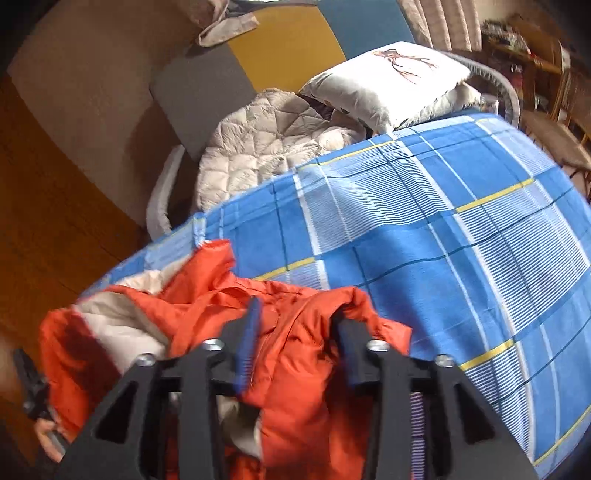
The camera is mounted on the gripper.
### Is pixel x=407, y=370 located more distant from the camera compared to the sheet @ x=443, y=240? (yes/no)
no

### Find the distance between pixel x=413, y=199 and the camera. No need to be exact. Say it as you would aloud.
twenty-three centimetres

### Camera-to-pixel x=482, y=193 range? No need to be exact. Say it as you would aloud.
twenty centimetres

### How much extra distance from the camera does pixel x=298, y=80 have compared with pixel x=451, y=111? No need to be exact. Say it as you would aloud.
eighteen centimetres

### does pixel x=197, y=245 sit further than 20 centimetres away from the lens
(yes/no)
yes

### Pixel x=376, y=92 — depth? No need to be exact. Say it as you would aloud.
forty-two centimetres

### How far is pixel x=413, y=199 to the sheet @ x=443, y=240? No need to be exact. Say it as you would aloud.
six centimetres

